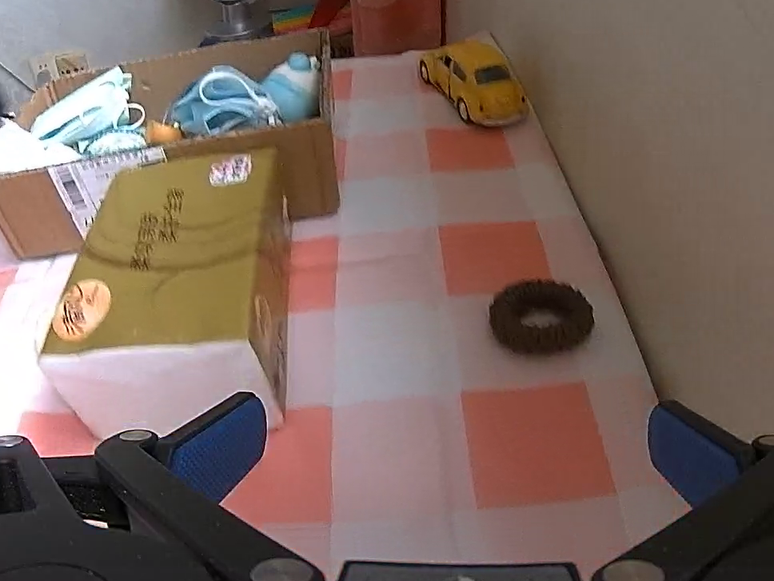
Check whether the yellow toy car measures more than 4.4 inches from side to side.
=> no
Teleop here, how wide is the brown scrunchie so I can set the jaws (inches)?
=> 1.9 inches
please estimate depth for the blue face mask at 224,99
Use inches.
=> 11.7 inches
